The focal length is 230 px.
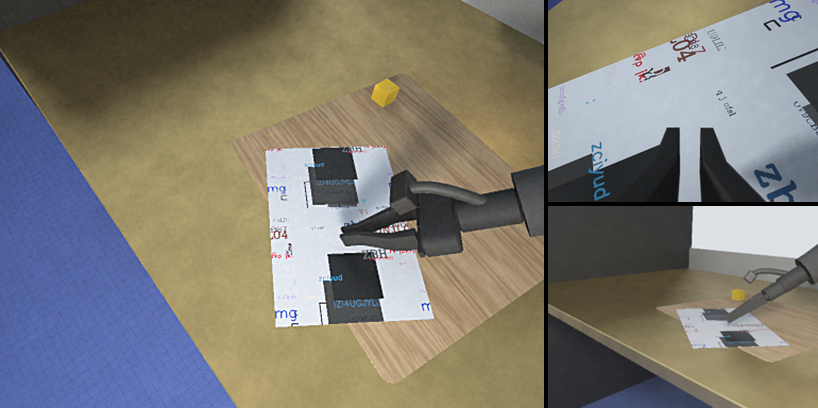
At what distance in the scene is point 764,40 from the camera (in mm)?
156

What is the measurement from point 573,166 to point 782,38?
15.2 cm

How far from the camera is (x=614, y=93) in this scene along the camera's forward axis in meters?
0.162

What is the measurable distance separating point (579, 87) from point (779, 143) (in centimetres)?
14.0

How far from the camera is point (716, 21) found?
0.593 ft

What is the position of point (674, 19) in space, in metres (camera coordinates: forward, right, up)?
(0.196, -0.007, 0.069)

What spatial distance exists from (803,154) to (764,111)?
29 mm

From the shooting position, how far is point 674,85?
153 millimetres

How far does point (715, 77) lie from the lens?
0.148 m

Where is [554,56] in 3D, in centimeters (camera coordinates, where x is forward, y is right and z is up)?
(20.6, -11.0, 3.8)

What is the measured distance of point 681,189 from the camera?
11.4cm

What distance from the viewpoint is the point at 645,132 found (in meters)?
0.138

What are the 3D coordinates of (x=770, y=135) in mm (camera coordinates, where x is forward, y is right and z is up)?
(118, 45, -18)

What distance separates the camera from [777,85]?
133 mm

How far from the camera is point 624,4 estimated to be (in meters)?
0.229
